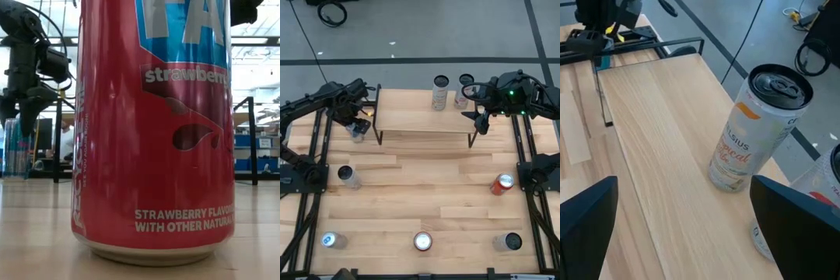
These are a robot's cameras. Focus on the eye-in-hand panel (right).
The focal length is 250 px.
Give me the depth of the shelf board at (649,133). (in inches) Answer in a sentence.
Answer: The distance between the lens and the shelf board at (649,133) is 14.5 in.
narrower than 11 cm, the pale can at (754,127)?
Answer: yep
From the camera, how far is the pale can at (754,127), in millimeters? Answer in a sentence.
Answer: The camera is separated from the pale can at (754,127) by 219 mm.
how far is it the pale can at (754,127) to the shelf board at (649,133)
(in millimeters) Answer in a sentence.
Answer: The estimated distance from the shelf board at (649,133) to the pale can at (754,127) is 178 mm.
